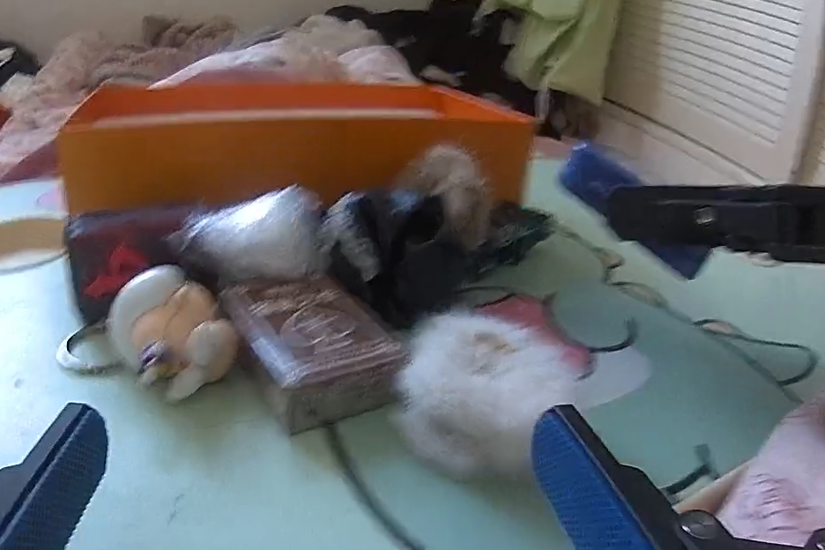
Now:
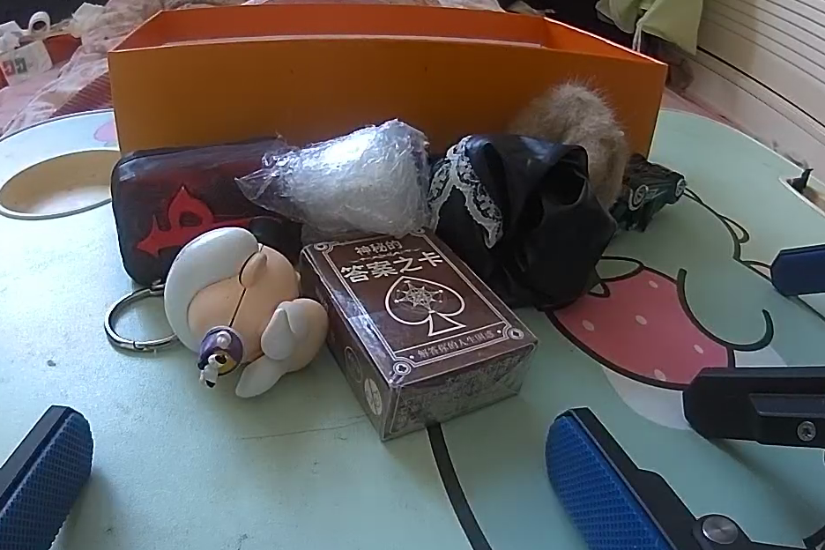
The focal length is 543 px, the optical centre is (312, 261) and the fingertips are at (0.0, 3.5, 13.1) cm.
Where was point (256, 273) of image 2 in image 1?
[182, 300]
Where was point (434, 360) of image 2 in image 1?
[322, 367]
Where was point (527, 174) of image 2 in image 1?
[392, 221]
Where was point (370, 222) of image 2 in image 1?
[272, 269]
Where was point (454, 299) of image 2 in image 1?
[342, 324]
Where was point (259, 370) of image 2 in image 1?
[186, 376]
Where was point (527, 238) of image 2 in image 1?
[397, 272]
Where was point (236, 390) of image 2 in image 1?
[168, 394]
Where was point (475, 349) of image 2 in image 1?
[357, 359]
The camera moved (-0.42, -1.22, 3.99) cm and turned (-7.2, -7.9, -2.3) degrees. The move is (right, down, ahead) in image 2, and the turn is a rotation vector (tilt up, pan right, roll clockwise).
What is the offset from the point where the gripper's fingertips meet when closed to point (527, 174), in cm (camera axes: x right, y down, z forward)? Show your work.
Same point in image 1: (392, 221)
Lens distortion: too large to triangulate
Depth ≈ 14.2 cm
Right of the camera ≈ 6.0 cm
Down from the camera ≈ -2.4 cm
Offset = (right, down, depth) - fingertips = (6.0, -2.4, 14.2) - (0.0, 3.5, 13.1) = (6.0, -5.9, 1.1) cm
Between the fingers? no
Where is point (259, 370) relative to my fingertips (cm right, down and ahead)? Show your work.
Same point in image 1: (186, 376)
Lens distortion: small
With the camera's turn undone = (186, 376) rotated by (7.2, 7.9, 2.3) degrees = (262, 301)
Shift in y = 301 - 370 = -69 px
Pixels from centre = 301 - 261 = 40 px
Depth = (focal length × move down - pixels from centre × move ahead) / shift = (543 × (-1.22) - 40 × 3.99) / (-69) = (-662.46 - 159.6) / (-69) = -822.06 / (-69) = 11.9 cm
Right of the camera = (x - centre x) × depth / focal length = (259 - 312) × 11.9 / 543 = -1.2 cm
Down from the camera = (y - centre y) × depth / focal length = (370 - 261) × 11.9 / 543 = 2.4 cm
Offset = (right, down, depth) - fingertips = (-1.2, 2.4, 11.9) - (0.0, 3.5, 13.1) = (-1.2, -1.1, -1.2) cm
Between the fingers? maybe
